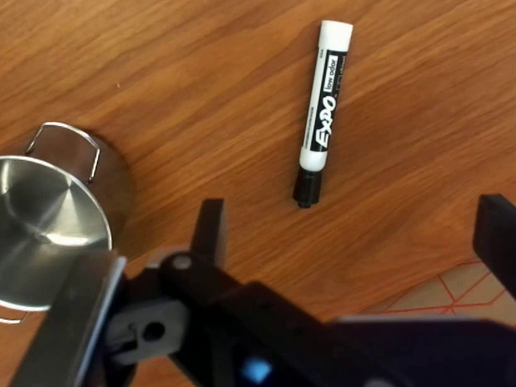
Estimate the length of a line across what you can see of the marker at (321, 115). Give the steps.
True size ≈ 12.3 cm
Edge pixels: (306, 208), (337, 21)
Apparent size = √((337 − 306)² + (208 − 21)²) = 190 px
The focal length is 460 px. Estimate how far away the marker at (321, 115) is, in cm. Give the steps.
Depth = focal length × true size / apparent size = 460 × 12.3 / 190 = 29.8 cm
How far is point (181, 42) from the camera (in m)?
0.285
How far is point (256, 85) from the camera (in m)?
0.295
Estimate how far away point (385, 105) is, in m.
0.301
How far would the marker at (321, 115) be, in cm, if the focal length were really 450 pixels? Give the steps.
Depth = focal length × true size / apparent size = 450 × 12.3 / 190 = 29.1 cm
